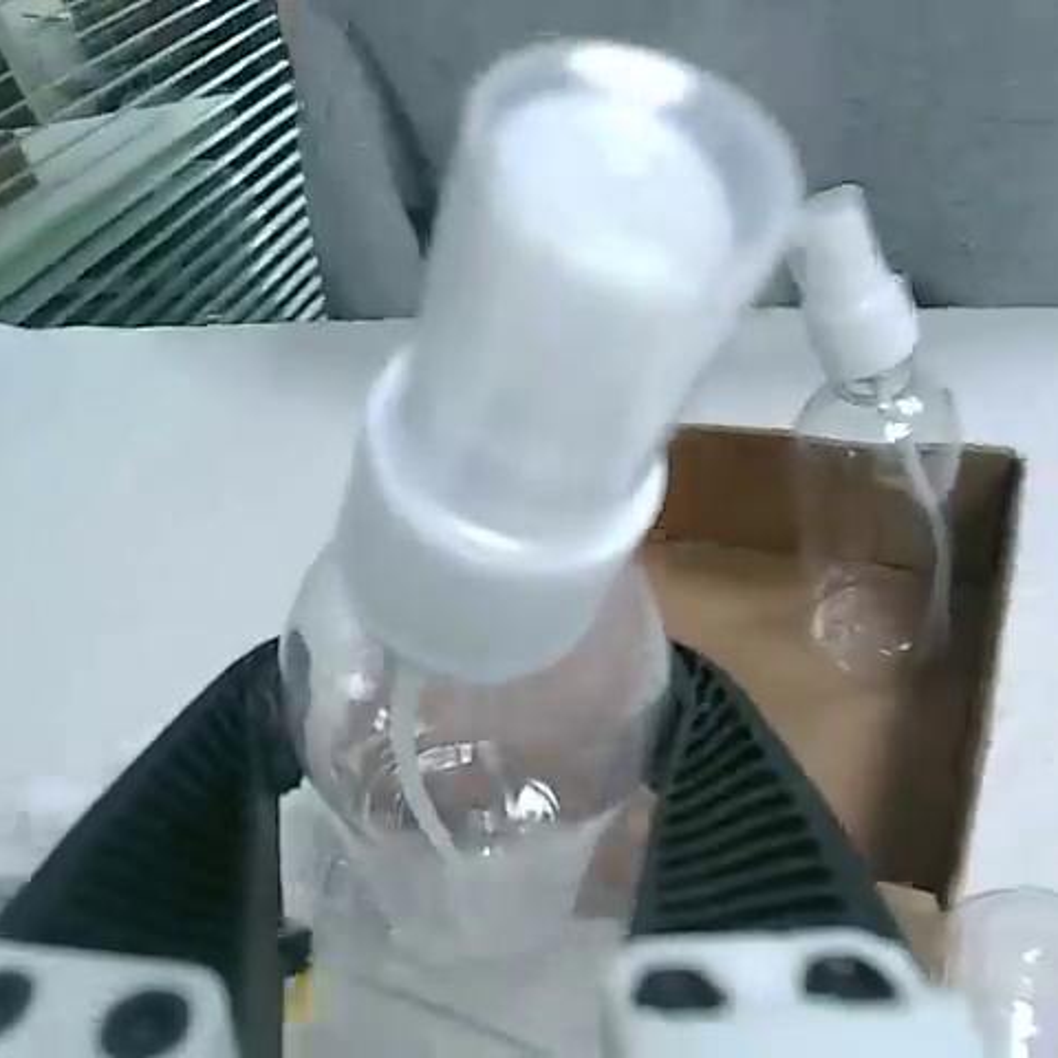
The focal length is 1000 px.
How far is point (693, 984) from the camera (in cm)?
7.6
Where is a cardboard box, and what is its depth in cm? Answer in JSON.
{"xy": [898, 750], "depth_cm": 29.4}
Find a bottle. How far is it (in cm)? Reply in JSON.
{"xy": [878, 430], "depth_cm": 25.8}
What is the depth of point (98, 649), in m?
0.42
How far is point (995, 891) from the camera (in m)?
0.26
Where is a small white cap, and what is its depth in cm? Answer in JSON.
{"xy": [858, 307], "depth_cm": 24.5}
